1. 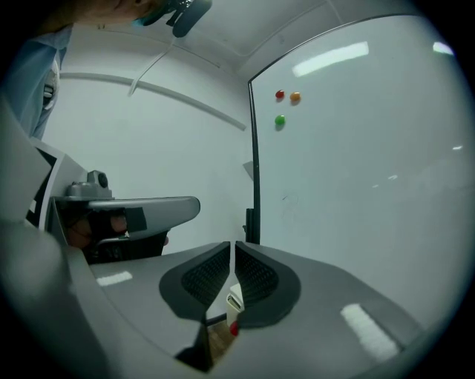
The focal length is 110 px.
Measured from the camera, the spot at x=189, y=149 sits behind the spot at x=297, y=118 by 24.5 inches.
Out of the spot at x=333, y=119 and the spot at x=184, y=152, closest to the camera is the spot at x=333, y=119.
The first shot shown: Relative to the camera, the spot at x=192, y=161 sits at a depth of 33.5 inches.
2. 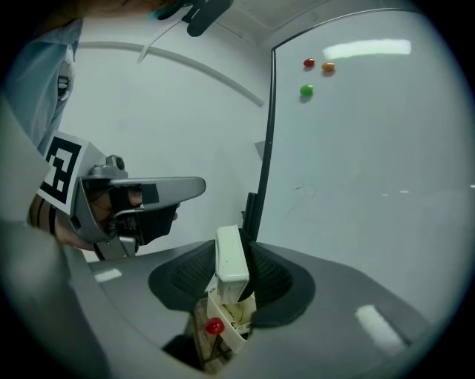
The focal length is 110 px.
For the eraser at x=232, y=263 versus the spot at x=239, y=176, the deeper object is the spot at x=239, y=176.
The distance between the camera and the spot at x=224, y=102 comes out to 33.3 inches.
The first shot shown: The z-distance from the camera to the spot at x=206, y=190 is 34.7 inches.
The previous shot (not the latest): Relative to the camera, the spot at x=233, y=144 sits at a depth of 45.3 inches.
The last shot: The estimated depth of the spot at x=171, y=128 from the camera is 25.4 inches.
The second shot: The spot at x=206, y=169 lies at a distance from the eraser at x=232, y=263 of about 30.7 inches.
